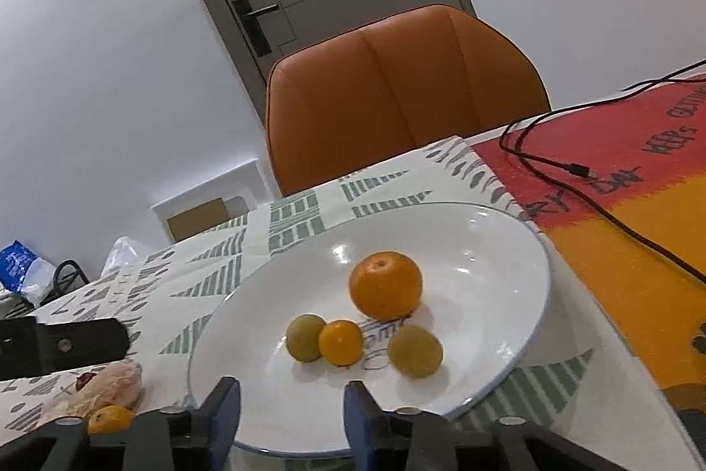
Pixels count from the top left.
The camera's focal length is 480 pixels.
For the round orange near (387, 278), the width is 0.04 m.
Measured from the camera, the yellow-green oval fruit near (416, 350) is 0.22 m away.
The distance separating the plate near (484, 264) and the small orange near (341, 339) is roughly 0.09 m.
